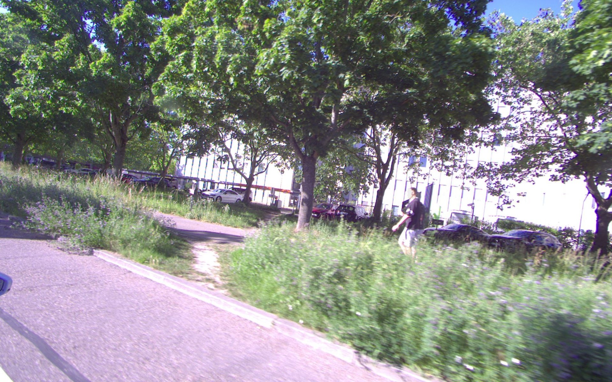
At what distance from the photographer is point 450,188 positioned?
52.7 m

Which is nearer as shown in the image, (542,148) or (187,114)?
(187,114)

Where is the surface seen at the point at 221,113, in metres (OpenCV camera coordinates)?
(-2.98, -2.86, 10.85)

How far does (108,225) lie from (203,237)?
241cm

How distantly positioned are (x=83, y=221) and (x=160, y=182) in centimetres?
2883

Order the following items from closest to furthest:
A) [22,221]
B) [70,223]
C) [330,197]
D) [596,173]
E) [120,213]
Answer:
[70,223]
[120,213]
[22,221]
[596,173]
[330,197]

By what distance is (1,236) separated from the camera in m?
6.14

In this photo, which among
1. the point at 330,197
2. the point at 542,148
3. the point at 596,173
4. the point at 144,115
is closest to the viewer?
the point at 596,173

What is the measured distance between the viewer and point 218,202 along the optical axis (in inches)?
1085

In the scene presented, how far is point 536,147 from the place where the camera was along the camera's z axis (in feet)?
50.9

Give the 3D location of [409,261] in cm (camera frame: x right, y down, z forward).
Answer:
(147, 86, 453)

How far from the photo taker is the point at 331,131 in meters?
11.1

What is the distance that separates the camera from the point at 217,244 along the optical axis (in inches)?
302

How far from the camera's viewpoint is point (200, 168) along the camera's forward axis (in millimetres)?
68337

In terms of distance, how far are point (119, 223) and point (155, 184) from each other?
27875 mm

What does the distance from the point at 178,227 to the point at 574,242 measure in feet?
91.1

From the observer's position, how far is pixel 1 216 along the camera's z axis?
26.0ft

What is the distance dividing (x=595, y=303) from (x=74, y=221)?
26.6 feet

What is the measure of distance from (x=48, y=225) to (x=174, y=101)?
4868 millimetres

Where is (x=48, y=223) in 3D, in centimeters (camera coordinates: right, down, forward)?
(-517, 47, 628)

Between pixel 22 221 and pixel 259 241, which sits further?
pixel 22 221

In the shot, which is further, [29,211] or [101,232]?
[29,211]

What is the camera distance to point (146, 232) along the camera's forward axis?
19.4 feet
